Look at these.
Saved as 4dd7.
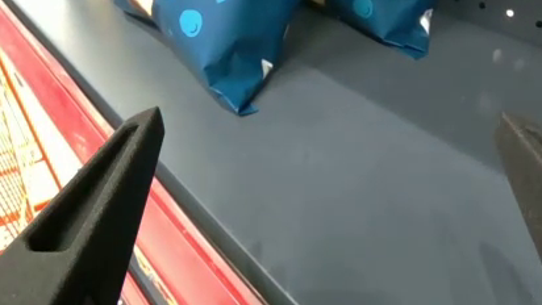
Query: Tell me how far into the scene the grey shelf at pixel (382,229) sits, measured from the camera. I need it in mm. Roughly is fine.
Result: The grey shelf at pixel (382,229) is at a depth of 210 millimeters.
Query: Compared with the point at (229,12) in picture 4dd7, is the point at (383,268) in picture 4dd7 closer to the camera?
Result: Yep
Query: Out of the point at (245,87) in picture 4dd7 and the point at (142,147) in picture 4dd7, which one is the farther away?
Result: Between the point at (245,87) in picture 4dd7 and the point at (142,147) in picture 4dd7, the object deeper in the scene is the point at (245,87) in picture 4dd7.
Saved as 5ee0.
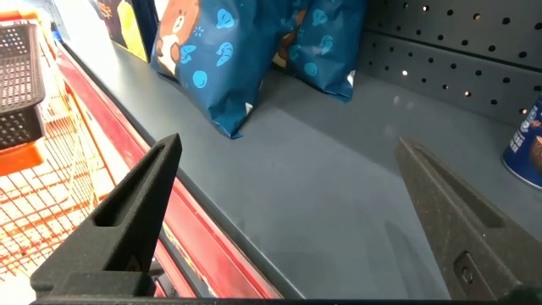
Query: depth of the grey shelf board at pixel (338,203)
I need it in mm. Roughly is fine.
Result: The grey shelf board at pixel (338,203) is at a depth of 218 millimeters.
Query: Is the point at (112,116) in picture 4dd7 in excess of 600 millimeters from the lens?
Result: Nope
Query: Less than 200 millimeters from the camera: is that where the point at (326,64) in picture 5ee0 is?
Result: Nope
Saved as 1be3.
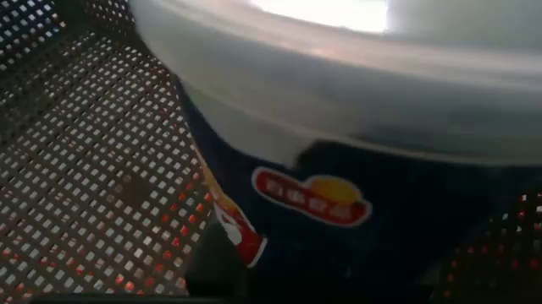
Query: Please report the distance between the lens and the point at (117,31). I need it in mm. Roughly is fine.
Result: The depth at the point at (117,31) is 332 millimeters.
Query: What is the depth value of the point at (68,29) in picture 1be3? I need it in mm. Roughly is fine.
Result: The depth of the point at (68,29) in picture 1be3 is 330 millimeters.
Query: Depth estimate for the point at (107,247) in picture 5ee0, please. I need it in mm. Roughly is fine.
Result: Relative to the camera, the point at (107,247) in picture 5ee0 sits at a depth of 68 millimeters.
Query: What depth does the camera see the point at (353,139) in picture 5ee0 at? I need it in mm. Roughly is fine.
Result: In camera coordinates, the point at (353,139) in picture 5ee0 has a depth of 283 millimeters.
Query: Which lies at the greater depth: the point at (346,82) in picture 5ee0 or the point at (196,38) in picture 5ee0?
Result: Between the point at (346,82) in picture 5ee0 and the point at (196,38) in picture 5ee0, the object deeper in the scene is the point at (346,82) in picture 5ee0.
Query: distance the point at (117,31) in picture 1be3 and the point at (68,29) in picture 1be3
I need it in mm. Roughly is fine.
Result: Measured point to point, the point at (117,31) in picture 1be3 and the point at (68,29) in picture 1be3 are 56 millimeters apart.
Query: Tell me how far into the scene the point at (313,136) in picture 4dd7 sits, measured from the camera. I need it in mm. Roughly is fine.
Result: The camera is separated from the point at (313,136) in picture 4dd7 by 264 millimeters.
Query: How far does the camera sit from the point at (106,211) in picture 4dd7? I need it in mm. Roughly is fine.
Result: The distance from the camera to the point at (106,211) in picture 4dd7 comes out to 88 millimeters.
